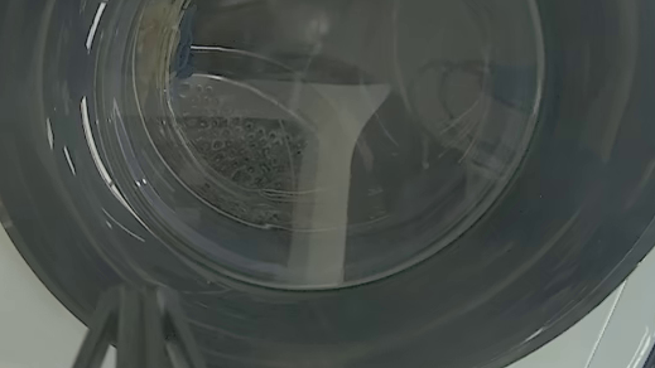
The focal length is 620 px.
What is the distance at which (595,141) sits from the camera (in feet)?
1.431

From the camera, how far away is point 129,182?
0.482 meters

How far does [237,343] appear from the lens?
0.481 metres

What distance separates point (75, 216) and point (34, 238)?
36mm

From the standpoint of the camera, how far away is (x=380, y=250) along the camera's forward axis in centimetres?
49.5

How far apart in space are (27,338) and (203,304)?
0.552ft

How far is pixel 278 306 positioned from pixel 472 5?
0.252 meters

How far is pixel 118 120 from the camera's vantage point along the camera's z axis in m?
0.461

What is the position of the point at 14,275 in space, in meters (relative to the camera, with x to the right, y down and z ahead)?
(-0.259, 0.078, 0.473)

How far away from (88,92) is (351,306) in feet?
0.845

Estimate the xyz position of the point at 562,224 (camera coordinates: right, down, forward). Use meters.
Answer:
(0.143, 0.027, 0.448)

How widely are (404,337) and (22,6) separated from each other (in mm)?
349

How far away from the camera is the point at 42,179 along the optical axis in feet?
1.381

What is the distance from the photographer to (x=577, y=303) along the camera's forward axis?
0.460 metres

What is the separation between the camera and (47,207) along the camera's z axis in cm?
42.7

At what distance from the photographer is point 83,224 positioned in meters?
0.445

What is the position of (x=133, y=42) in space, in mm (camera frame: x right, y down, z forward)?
(-139, -106, 439)
